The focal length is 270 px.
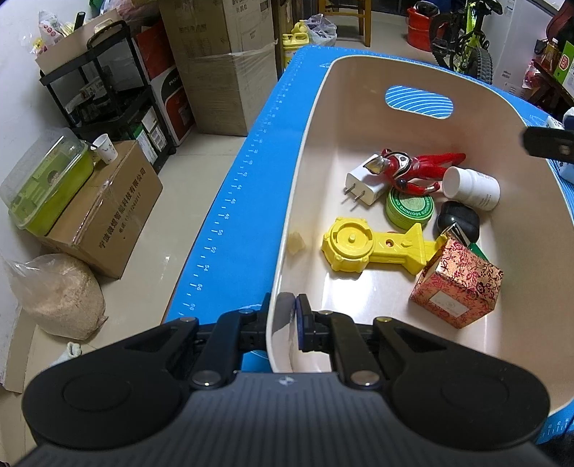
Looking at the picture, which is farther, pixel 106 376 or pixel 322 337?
pixel 322 337

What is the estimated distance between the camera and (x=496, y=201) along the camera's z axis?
0.223 m

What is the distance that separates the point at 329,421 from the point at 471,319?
0.197 m

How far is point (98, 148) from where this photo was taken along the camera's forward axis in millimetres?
651

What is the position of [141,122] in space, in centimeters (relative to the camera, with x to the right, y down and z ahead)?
(-53.4, -40.9, 83.1)

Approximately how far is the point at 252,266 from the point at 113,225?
2.233 feet

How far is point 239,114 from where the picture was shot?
38.20 inches

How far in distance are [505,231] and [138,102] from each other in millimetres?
1049

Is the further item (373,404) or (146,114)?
(146,114)

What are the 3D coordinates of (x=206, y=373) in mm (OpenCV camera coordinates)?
(-20, 35, 60)

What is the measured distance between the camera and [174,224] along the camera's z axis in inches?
33.82

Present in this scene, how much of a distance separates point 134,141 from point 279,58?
2.690 feet

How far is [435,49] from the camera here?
0.797 m

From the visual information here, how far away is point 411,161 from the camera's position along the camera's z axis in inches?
9.51

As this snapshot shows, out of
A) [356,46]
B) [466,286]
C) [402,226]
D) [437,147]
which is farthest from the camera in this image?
[356,46]

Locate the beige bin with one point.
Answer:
[312,118]

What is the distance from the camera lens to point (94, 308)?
2.119ft

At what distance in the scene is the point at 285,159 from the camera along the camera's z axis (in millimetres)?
321
